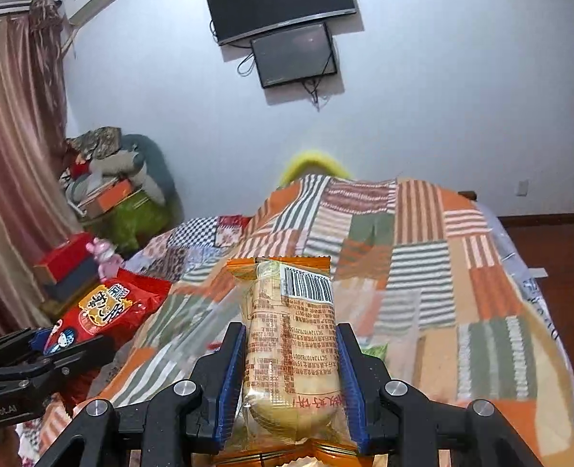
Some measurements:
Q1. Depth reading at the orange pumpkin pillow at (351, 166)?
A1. I don't see the orange pumpkin pillow anywhere in the frame.

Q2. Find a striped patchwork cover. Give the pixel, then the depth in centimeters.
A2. (438, 268), 50.8 cm

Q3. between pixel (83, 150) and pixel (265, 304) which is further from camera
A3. Pixel (83, 150)

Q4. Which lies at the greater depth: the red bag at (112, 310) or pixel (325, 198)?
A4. Pixel (325, 198)

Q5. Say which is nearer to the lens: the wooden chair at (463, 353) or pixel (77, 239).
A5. I can't tell, because I don't see any wooden chair.

